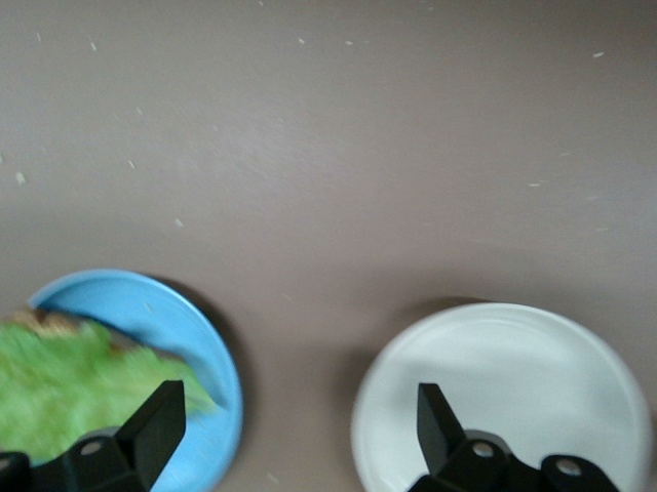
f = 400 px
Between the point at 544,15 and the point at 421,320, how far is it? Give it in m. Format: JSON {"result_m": 0.235}
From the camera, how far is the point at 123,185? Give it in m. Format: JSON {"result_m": 0.318}
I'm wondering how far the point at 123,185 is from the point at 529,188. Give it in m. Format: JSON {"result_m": 0.312}
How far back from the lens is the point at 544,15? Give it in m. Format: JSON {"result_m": 0.277}
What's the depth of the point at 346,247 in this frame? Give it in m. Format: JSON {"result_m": 0.302}
